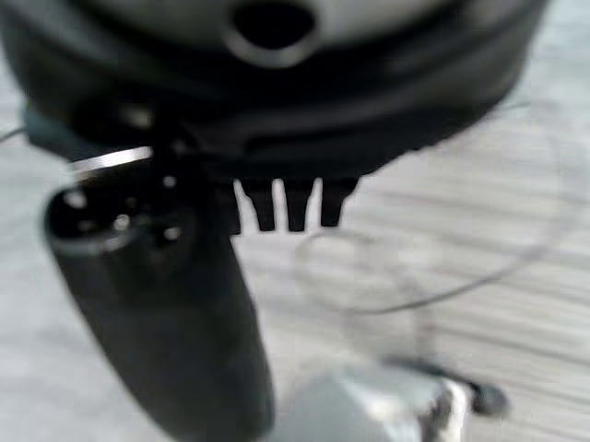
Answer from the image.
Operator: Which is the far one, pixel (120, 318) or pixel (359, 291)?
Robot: The farther one is pixel (359, 291).
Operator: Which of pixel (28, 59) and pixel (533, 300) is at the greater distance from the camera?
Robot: Probably pixel (533, 300).
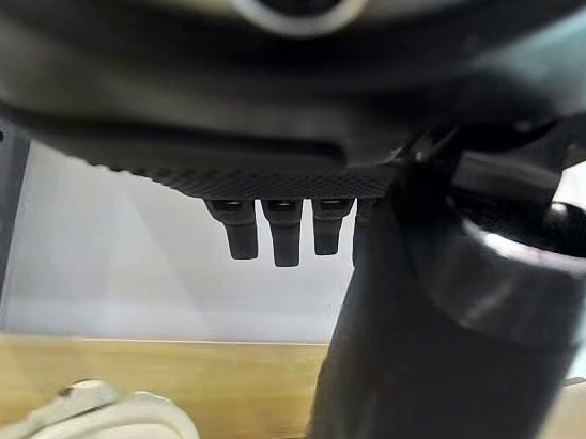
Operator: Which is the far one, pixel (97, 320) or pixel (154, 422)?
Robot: The farther one is pixel (97, 320).
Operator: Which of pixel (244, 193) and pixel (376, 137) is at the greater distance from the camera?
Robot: Probably pixel (244, 193).
